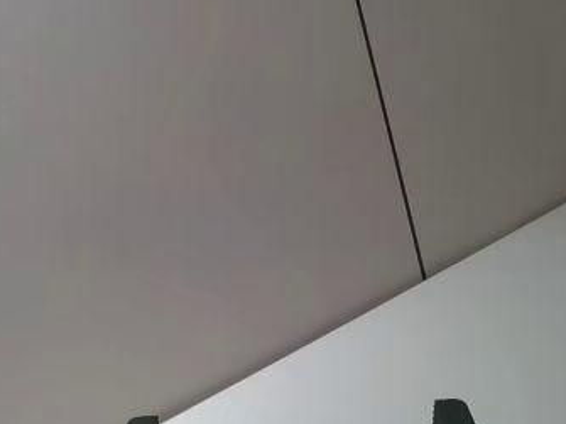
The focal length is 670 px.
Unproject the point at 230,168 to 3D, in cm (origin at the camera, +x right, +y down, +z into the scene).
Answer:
(-4.3, -3.6, 53.8)

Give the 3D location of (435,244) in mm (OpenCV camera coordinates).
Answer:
(148, 31, 655)

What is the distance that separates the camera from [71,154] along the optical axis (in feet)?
1.56

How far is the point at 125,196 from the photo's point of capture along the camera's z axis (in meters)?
0.50

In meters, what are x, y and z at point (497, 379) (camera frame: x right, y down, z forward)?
(0.157, 0.123, 0.494)

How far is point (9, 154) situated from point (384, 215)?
1.085ft

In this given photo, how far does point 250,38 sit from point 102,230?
0.19 m

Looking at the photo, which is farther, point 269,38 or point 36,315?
point 269,38

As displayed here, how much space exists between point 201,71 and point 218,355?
9.19 inches

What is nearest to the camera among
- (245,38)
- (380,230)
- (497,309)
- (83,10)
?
(83,10)

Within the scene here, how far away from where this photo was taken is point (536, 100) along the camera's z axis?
0.69m

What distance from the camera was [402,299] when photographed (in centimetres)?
63.2

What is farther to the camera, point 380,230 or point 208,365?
point 380,230

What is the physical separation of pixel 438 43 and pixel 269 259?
25.5 cm

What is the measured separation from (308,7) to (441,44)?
14.4 cm

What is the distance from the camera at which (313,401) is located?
1.713 feet

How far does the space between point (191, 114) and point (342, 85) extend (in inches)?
5.52

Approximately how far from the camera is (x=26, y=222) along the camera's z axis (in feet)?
1.52

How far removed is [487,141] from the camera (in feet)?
2.18

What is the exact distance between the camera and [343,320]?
2.028ft

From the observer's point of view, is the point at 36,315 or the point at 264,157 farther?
the point at 264,157

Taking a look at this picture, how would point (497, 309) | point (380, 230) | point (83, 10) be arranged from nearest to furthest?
point (83, 10) < point (497, 309) < point (380, 230)

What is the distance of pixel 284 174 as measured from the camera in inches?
22.15
